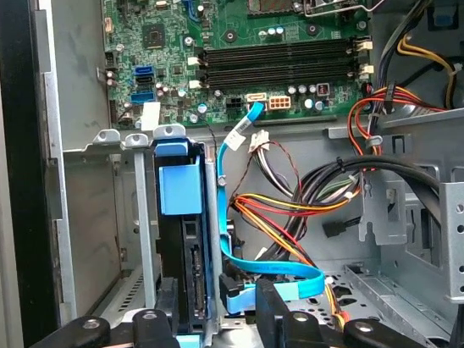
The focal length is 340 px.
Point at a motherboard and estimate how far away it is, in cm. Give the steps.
Pixel: (211, 35)
Endpoints: (104, 42), (368, 33)
Size in the image = √((368 - 104)² + (42 - 33)²) = 264 px
Real size ≈ 24.5 cm
Distance from the camera = focal length · real size / size in the image = 340 · 24.5 / 264 = 31.6 cm
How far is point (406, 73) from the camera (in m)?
0.308
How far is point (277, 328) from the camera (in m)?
0.115
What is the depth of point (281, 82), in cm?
30.4
